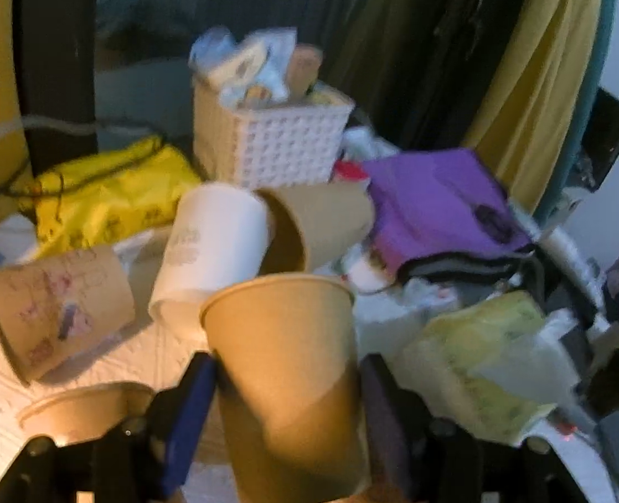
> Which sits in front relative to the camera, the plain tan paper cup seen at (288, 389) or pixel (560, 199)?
the plain tan paper cup seen at (288, 389)
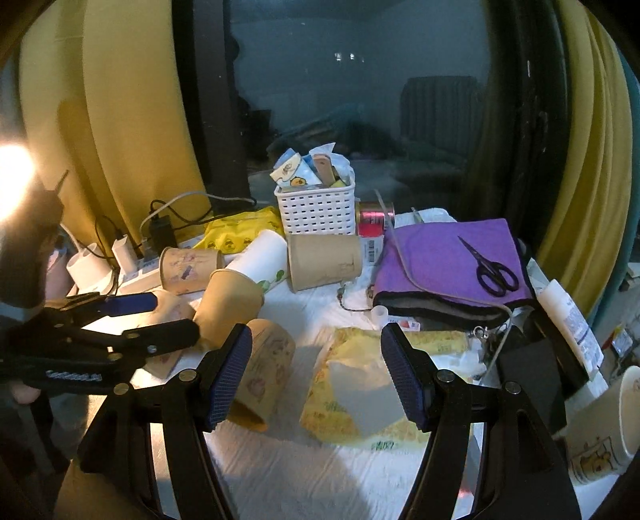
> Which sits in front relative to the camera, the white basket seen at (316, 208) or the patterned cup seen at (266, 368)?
the patterned cup
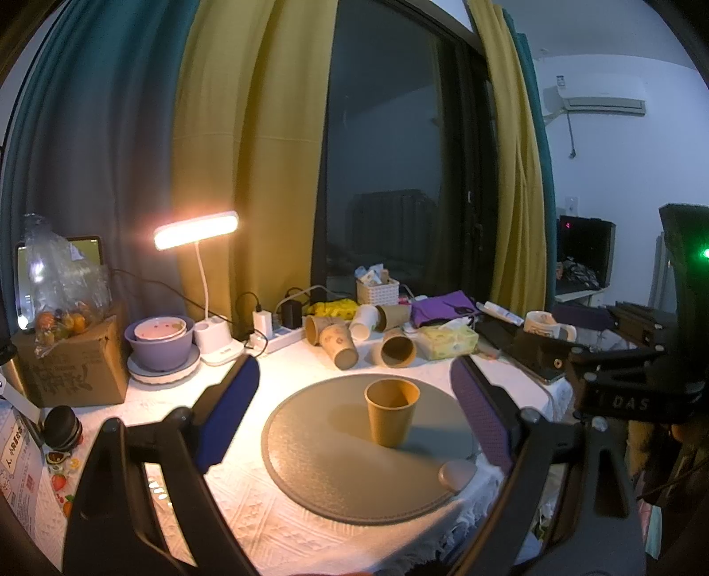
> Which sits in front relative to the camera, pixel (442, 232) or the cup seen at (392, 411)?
the cup seen at (392, 411)
